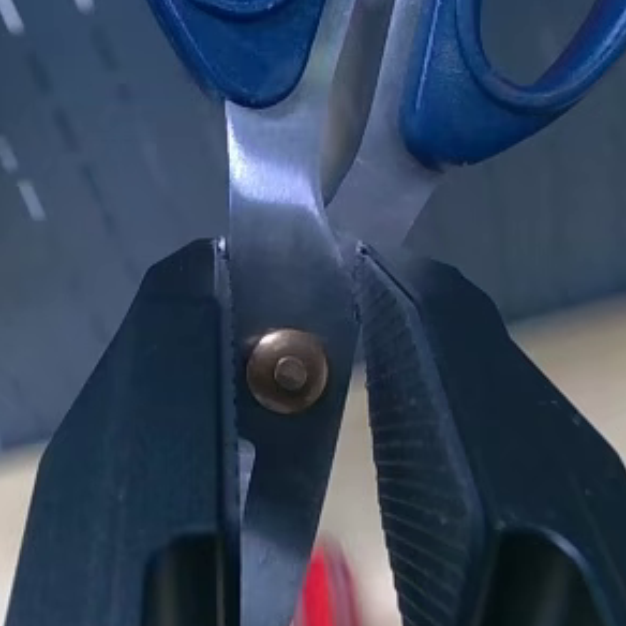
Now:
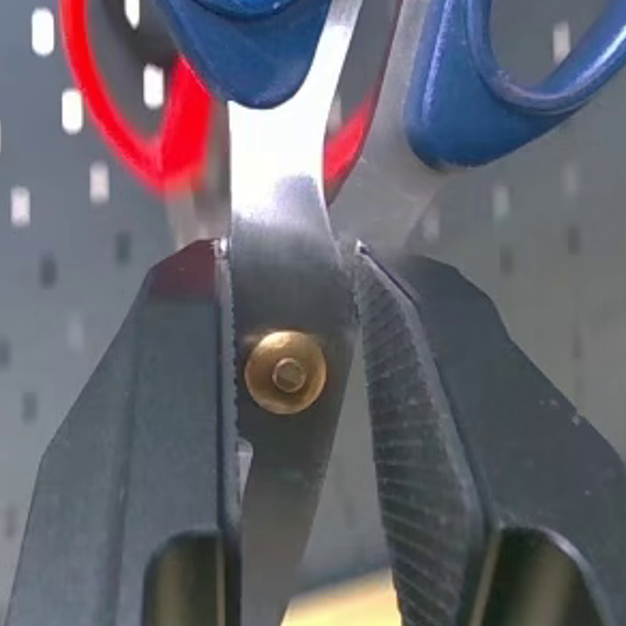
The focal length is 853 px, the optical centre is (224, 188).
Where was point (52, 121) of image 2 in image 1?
out of view
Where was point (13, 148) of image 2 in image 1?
out of view
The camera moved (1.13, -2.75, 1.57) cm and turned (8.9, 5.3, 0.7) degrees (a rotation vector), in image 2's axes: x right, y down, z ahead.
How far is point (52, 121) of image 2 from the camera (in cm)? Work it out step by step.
Same point in image 1: out of view, so can't triangulate
Depth: about 20.1 cm
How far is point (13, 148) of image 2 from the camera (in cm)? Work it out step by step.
Same point in image 1: out of view, so can't triangulate
Depth: about 20.3 cm
